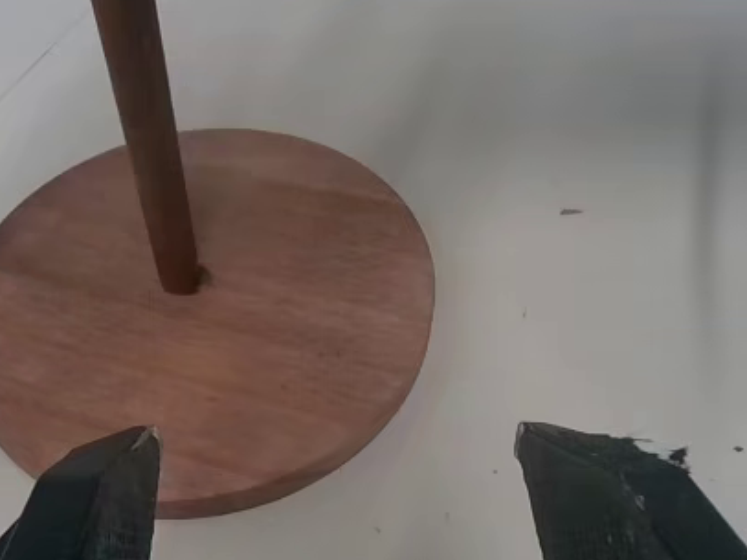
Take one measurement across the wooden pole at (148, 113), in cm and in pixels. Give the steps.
True span ≈ 1.2 cm
Edge pixels: (119, 120), (171, 108)
Apparent span = √((171 − 119)² + (120 − 108)²) = 53 px
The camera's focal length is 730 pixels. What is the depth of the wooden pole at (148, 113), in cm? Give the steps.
Distance = focal length × true span / apparent span = 730 × 1.2 / 53 = 16.5 cm
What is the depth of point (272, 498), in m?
0.18
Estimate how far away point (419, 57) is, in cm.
28.9
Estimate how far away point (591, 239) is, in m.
0.23
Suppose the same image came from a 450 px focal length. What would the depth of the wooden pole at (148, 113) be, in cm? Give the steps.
Distance = focal length × true span / apparent span = 450 × 1.2 / 53 = 10.2 cm
